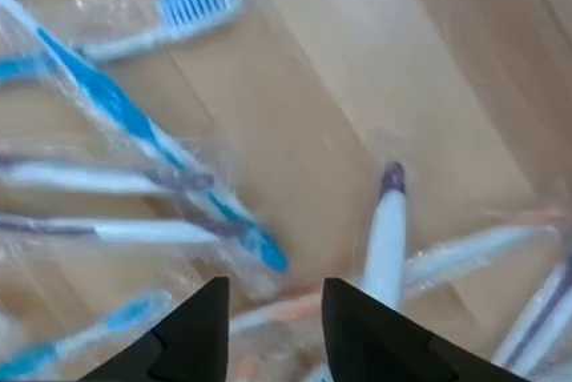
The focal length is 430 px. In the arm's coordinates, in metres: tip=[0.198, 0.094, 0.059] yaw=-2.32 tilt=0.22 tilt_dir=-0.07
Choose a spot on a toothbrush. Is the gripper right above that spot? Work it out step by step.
Toothbrush: pixel (186, 21)
Going straight down, the gripper lands at: (286, 234)
Error right in the picture ≈ -0.041 m
Error up in the picture ≈ 0.084 m
Picture right, in the arm's axes = (cos(yaw), sin(yaw)) = (cos(-2.32), sin(-2.32)) = (-0.681, -0.732)
Picture up, in the arm's axes = (-sin(yaw), cos(yaw)) = (0.732, -0.681)
Move = error right · picture right + error up · picture up = -0.041 · (-0.681, -0.732) + 0.084 · (0.732, -0.681) = (0.089, -0.027) m
New position = tip + move = (0.198, 0.094) + (0.089, -0.027) = (0.287, 0.067) m
Length of the move = √(0.089² + (-0.027)²) = 0.093 m
Lined up (within 0.02 m)? 0.093 ≥ 0.02, so no
